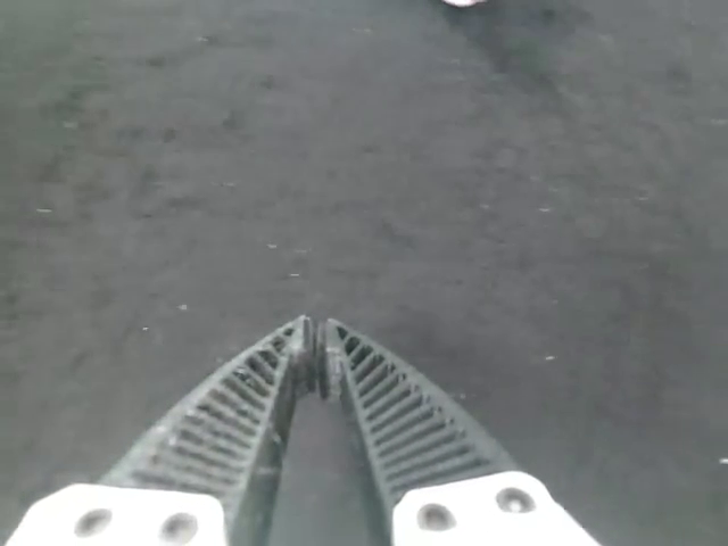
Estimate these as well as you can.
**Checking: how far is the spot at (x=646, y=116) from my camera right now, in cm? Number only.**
19.1

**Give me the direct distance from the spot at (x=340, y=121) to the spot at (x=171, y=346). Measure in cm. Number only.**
9.5

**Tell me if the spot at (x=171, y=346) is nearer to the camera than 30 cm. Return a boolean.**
true

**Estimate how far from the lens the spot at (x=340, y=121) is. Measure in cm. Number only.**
18.2

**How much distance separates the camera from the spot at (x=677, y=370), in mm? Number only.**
169

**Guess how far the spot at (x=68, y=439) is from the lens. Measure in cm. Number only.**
15.3

